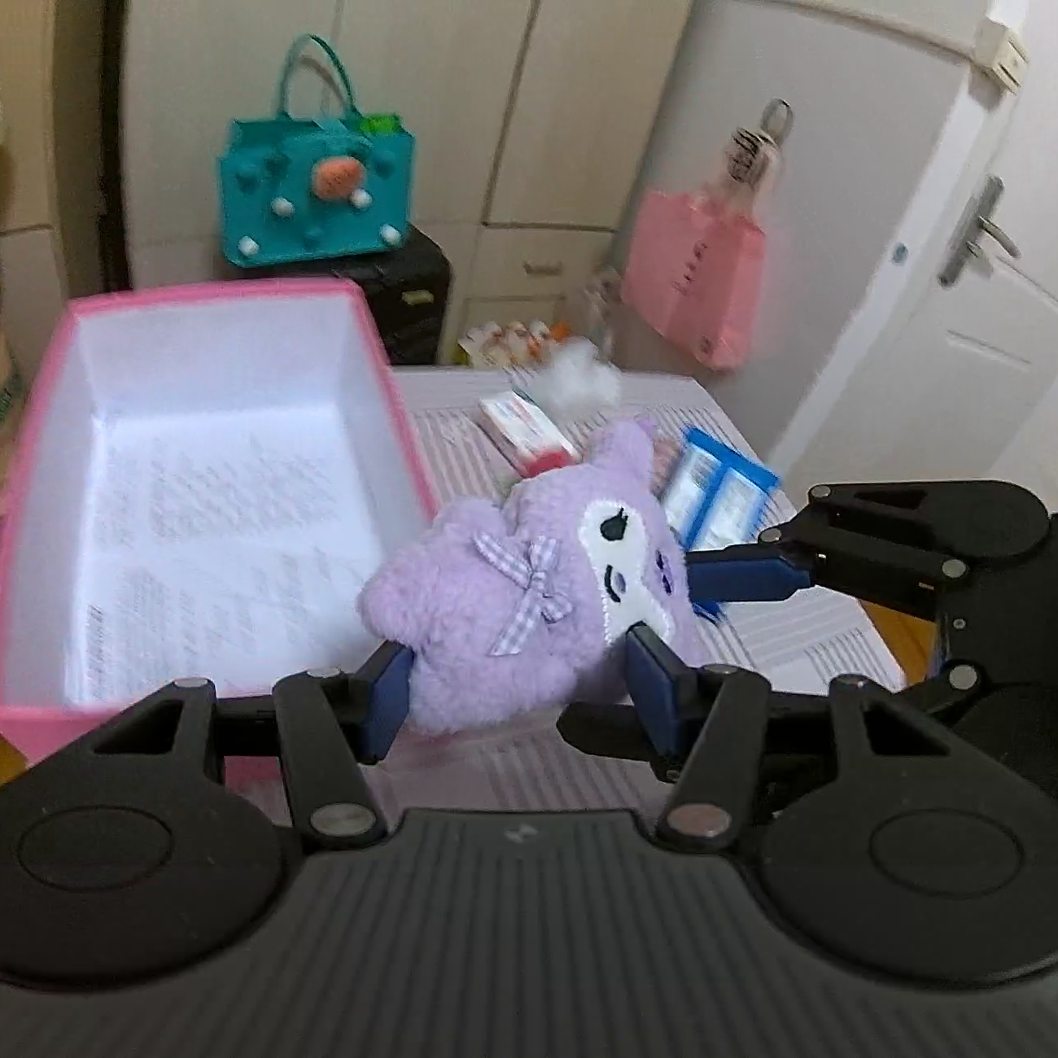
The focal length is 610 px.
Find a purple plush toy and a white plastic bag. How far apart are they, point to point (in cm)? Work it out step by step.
Purple plush toy: pixel (510, 604), depth ≈ 15.2 cm
White plastic bag: pixel (583, 381), depth ≈ 49.9 cm
Offset across the image ≈ 13.8 cm
Depth offset = 49.9 − 15.2 = 34.7 cm
Straight-line distance = √(offset across the image² + depth offset²) = √(13.8² + 34.7²) = 37.3 cm
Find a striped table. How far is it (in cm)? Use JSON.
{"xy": [794, 644], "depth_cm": 40.9}
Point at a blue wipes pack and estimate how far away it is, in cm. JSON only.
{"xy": [721, 487], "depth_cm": 43.6}
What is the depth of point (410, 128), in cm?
94.2
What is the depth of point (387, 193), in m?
0.842
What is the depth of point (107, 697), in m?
0.258
